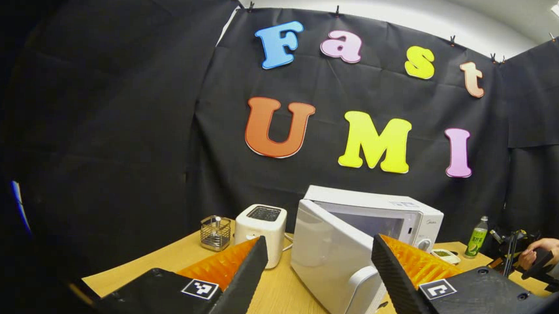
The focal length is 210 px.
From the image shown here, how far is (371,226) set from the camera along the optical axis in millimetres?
508

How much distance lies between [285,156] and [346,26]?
935 millimetres

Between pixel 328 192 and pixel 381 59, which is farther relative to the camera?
pixel 381 59

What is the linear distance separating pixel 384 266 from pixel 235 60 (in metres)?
1.158

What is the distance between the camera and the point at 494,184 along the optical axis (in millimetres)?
704

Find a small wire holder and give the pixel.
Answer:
(216, 232)

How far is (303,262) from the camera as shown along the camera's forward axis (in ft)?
1.464

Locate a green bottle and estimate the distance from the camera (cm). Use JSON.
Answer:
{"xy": [475, 235], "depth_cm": 46.2}

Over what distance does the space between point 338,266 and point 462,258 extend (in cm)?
64.9

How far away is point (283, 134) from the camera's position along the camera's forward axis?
0.961 metres

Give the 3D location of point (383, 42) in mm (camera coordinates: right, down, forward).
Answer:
(556, -761, 918)

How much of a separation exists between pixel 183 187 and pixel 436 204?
1.261m

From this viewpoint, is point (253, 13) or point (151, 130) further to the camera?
point (253, 13)

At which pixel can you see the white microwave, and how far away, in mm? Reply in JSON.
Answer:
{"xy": [367, 217], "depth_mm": 506}

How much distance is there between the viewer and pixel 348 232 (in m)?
0.311

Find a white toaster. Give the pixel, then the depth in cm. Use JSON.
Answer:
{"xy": [262, 228], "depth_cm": 49.3}

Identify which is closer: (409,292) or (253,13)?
(409,292)

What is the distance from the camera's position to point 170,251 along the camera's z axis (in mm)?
491

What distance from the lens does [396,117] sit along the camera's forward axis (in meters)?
0.890

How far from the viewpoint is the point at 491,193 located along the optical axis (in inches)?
27.85

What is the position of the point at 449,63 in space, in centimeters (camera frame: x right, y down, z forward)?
(100.9, -66.9, 83.8)
